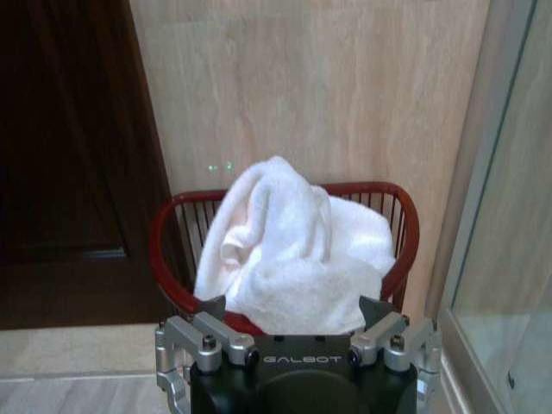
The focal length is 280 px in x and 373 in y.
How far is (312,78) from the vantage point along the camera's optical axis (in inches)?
16.95

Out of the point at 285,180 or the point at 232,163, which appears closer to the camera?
the point at 285,180

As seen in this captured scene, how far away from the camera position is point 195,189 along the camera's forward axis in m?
0.50

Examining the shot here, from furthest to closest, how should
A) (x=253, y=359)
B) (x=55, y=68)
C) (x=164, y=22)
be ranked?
(x=55, y=68) → (x=164, y=22) → (x=253, y=359)

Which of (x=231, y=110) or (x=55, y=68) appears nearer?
(x=231, y=110)

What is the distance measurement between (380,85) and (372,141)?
6.8cm

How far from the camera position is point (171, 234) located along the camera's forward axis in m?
0.50

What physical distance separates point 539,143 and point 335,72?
0.28 meters

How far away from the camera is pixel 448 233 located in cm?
50.2

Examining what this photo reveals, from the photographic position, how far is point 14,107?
0.56 meters

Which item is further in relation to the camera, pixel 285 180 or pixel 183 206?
pixel 183 206

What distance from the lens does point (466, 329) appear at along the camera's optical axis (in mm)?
517

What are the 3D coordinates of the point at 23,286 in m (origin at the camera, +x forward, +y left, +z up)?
(0.750, 0.694, -0.149)

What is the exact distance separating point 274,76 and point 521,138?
1.160 feet

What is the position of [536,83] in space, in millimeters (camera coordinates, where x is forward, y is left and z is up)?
(357, -330, 125)

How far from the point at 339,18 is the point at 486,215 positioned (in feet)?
1.08

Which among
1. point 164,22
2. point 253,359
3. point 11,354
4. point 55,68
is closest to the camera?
point 253,359

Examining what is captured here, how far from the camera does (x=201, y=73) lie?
0.43m

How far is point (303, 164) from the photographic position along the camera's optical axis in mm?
483

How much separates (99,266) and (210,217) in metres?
0.41

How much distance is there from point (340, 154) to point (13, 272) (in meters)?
0.87

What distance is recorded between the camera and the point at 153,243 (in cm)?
39.5

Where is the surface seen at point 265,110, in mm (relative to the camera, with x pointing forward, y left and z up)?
(450, 23, 124)
